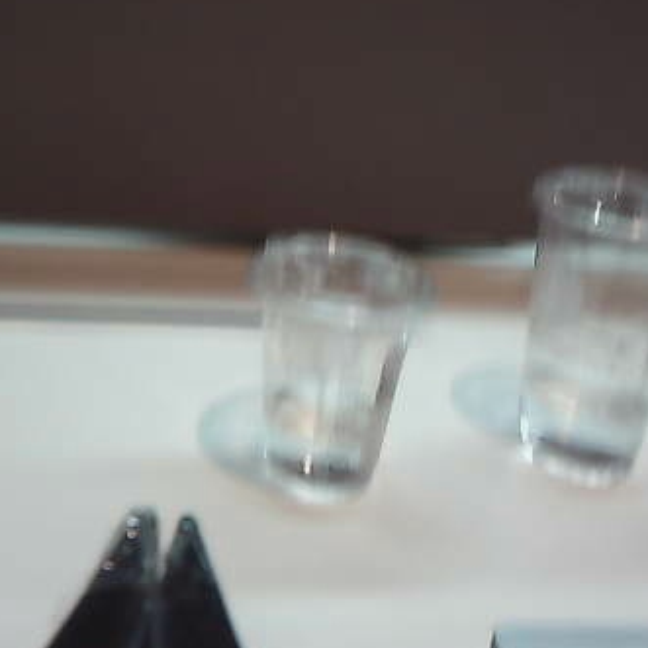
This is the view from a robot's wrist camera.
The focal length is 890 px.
<question>If the gripper moves 53 cm in the direction it points, is it still short of the coffee cup located at (331, 359), or not?
A. Yes
B. No</question>
<answer>B</answer>
<question>Should the jaws be shifted right to match up with the coffee cup located at (331, 359)?
A. No
B. Yes</question>
<answer>B</answer>
